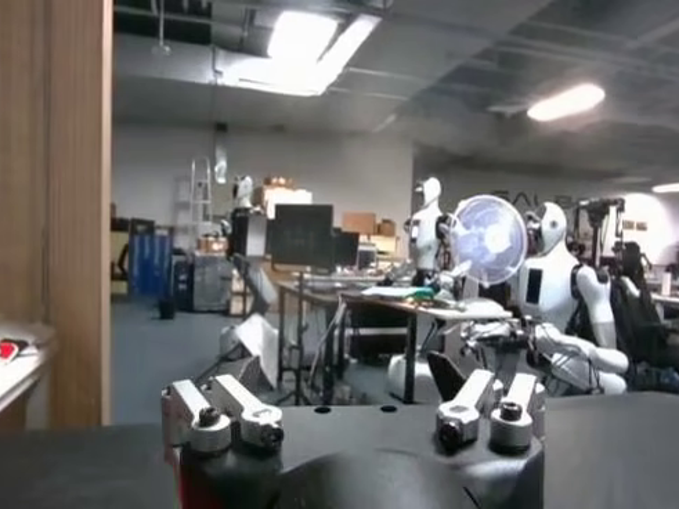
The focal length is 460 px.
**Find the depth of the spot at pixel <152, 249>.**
About 6.88 m

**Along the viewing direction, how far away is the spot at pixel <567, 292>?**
About 1.96 m

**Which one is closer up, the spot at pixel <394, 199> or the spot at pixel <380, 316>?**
The spot at pixel <380, 316>

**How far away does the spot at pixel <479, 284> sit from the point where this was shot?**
About 1.90 m

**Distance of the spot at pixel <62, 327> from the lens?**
About 1.07 m

